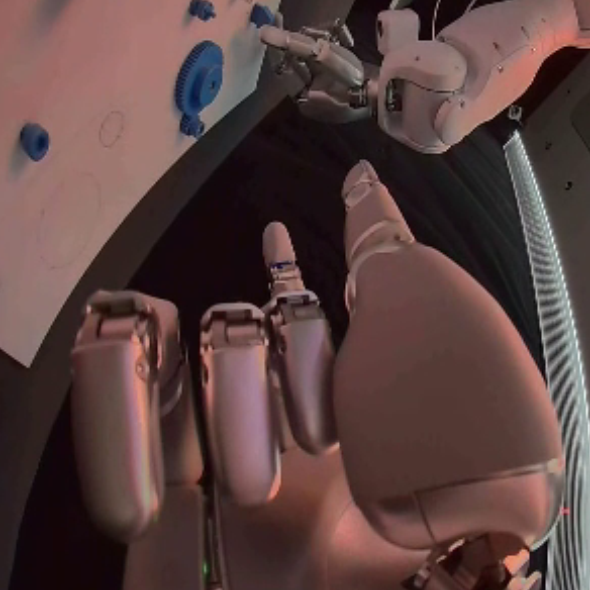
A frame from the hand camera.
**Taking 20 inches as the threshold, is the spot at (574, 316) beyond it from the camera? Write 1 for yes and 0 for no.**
1

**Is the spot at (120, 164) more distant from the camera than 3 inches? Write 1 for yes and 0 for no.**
1

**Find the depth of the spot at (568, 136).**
53.7 inches

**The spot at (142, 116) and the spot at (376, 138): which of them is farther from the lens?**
the spot at (376, 138)

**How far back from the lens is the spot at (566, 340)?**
38.5 inches

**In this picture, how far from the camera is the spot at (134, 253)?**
11.9 inches

